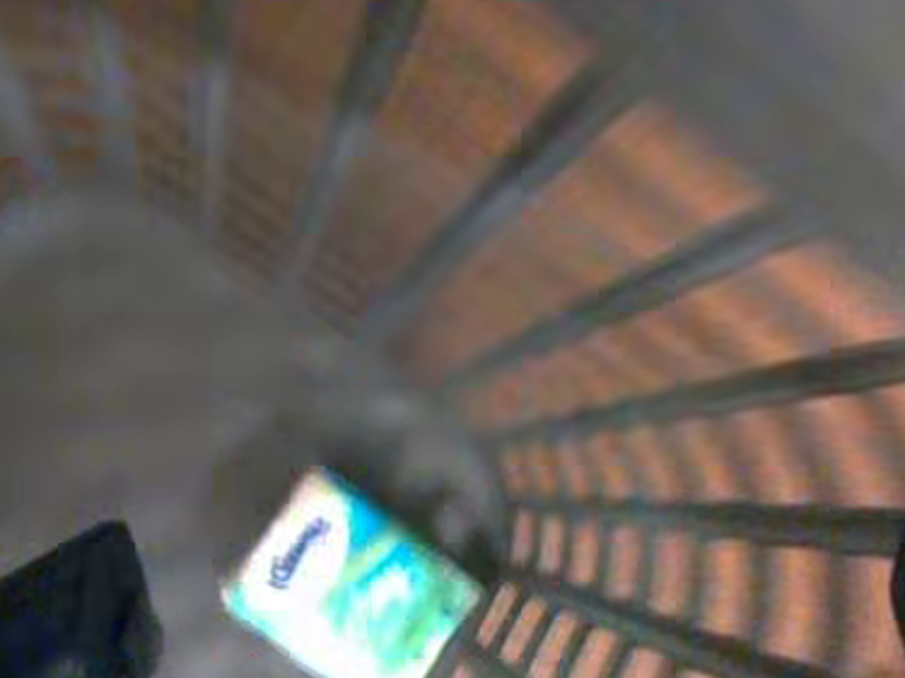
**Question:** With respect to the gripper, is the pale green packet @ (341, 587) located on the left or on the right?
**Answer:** Horizontally, the pale green packet @ (341, 587) is offset from the gripper to the left.

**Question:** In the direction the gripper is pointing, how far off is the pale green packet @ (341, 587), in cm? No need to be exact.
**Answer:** Projected onto the approach axis, the distance from the fingertips to the pale green packet @ (341, 587) comes to 13 centimetres.

